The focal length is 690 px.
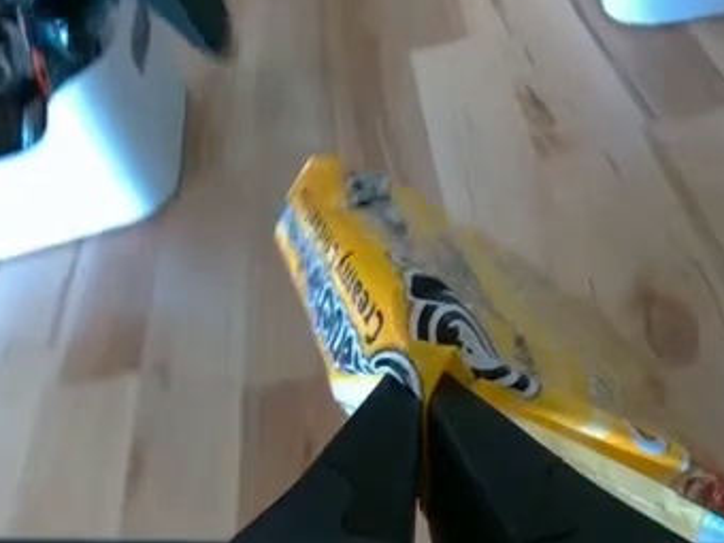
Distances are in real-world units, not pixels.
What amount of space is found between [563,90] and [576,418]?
0.807ft

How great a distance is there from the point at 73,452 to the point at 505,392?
0.671 ft

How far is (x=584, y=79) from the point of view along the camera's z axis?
1.076 feet

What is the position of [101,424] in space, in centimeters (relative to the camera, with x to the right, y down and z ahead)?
(-10.1, 6.0, 26.6)

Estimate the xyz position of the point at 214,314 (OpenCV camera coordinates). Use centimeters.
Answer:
(-6.2, 1.8, 28.9)

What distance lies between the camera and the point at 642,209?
0.269m

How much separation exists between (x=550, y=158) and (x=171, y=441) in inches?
7.65

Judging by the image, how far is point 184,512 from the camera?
0.233 m

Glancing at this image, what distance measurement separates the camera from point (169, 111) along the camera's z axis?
1.176 ft

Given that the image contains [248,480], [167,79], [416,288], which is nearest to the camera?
[416,288]

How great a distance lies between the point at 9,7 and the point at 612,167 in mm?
276

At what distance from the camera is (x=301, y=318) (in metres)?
0.276

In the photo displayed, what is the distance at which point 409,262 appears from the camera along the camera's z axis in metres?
0.135

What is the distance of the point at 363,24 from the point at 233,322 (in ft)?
0.710

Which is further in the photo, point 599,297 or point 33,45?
point 33,45

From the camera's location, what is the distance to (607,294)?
0.813 feet

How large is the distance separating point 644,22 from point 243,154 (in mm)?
210

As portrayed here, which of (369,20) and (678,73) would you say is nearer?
(678,73)

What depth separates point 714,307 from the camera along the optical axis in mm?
234

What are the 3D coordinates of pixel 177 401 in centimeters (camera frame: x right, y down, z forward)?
(-7.1, 5.0, 26.4)

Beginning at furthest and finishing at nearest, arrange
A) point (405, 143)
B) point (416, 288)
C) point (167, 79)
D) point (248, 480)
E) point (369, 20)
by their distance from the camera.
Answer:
point (369, 20) > point (167, 79) > point (405, 143) > point (248, 480) > point (416, 288)

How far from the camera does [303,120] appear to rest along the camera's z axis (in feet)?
1.190

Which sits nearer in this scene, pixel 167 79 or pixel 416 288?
pixel 416 288
